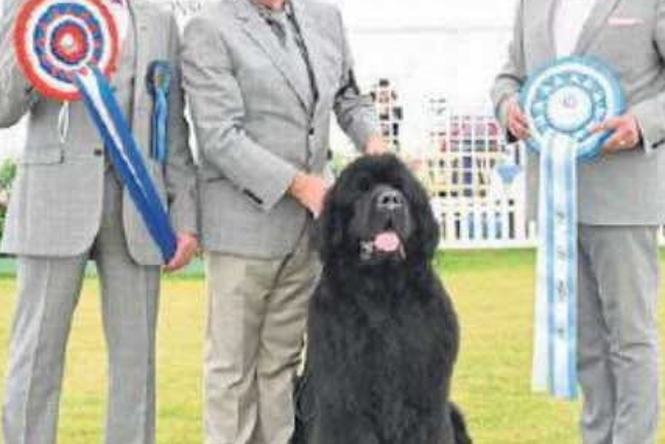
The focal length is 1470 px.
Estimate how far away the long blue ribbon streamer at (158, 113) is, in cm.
462.5
